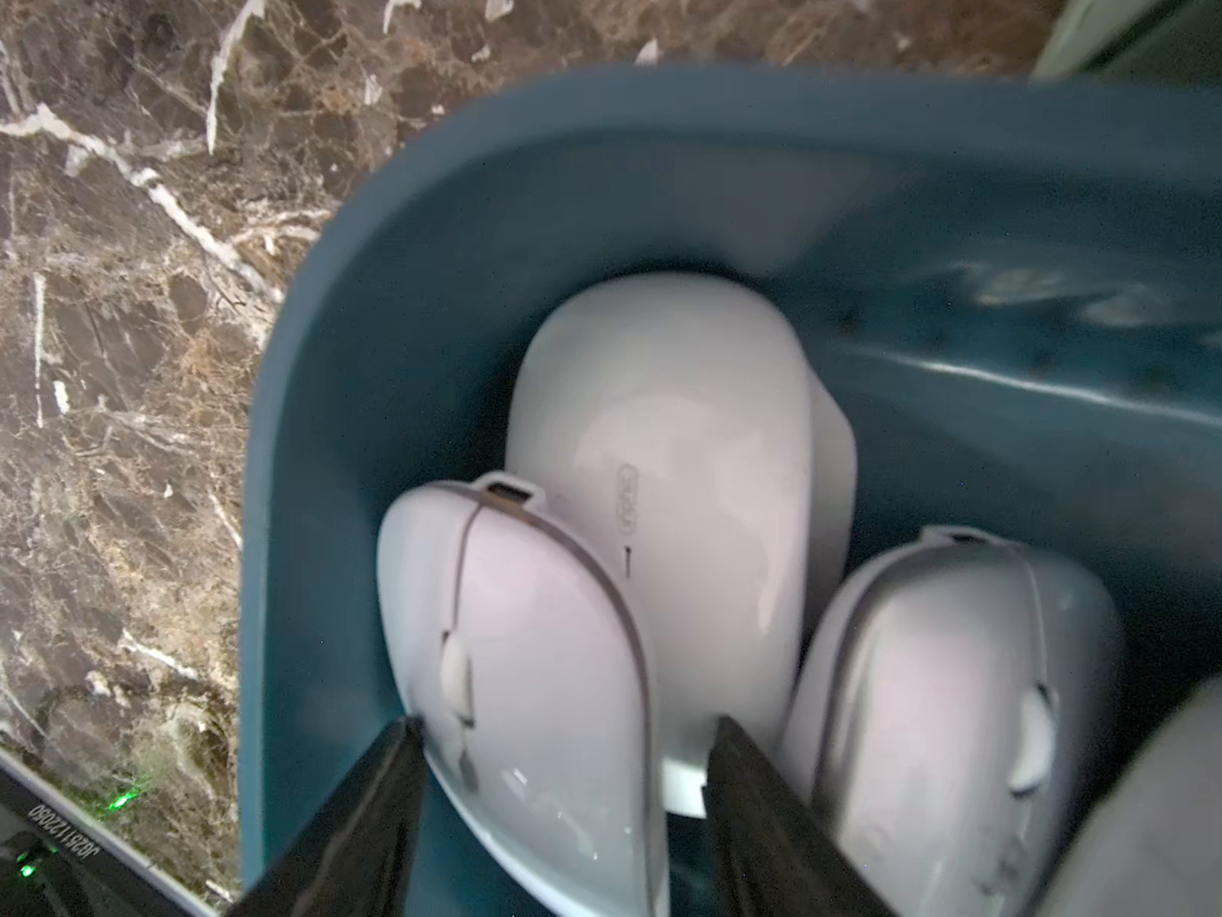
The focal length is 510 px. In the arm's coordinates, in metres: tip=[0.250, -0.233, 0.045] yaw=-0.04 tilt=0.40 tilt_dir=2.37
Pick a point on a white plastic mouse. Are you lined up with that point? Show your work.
White plastic mouse: pixel (635, 469)
Where the gripper would land: (561, 747)
Offset right in the image ≈ 0.012 m
Offset up in the image ≈ 0.050 m
Image right, in the arm's axes = (cos(yaw), sin(yaw)) = (cos(-0.04), sin(-0.04)) = (0.999, -0.040)
Image up, in the arm's axes = (-sin(yaw), cos(yaw)) = (0.040, 0.999)
Move = offset right · image right + offset up · image up = 0.012 · (0.999, -0.040) + 0.050 · (0.040, 0.999) = (0.014, 0.049) m
New position = tip + move = (0.250, -0.233) + (0.014, 0.049) = (0.264, -0.184) m
Distance to move = √(0.014² + 0.049²) = 0.051 m
Lined up (within 0.02 m)? 0.051 ≥ 0.02, so no
